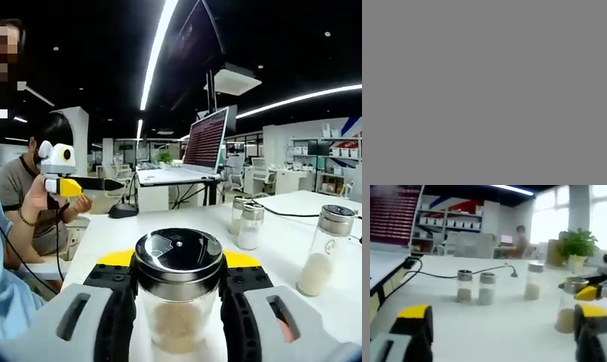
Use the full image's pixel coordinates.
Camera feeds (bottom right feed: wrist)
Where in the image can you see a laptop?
[370,232]

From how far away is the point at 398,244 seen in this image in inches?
13.53

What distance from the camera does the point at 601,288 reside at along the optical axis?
20.6cm

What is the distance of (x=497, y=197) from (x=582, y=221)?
382.1 centimetres

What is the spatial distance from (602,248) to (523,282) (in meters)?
2.416

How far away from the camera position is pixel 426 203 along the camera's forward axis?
4531 millimetres

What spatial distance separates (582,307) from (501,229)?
5617 millimetres

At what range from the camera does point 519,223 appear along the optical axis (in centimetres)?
502.8

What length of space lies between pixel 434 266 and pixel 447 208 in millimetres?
4706

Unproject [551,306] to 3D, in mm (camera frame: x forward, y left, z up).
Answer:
(394, -193, -114)

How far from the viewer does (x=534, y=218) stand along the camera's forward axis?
4.069 m

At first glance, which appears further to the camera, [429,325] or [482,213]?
[482,213]

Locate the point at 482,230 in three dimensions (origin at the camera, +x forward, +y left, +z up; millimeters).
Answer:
(5170, 274, 1664)

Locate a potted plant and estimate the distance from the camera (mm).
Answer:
[577,247], 918 mm

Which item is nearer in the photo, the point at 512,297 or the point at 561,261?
the point at 512,297

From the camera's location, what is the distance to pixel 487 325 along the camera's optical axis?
30.3 centimetres

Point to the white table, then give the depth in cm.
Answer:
(487, 334), 27.0 cm

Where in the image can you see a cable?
[514,274]

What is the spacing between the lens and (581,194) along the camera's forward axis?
2149mm

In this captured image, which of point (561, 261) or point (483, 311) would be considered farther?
point (561, 261)

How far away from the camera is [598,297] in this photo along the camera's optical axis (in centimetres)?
20.9
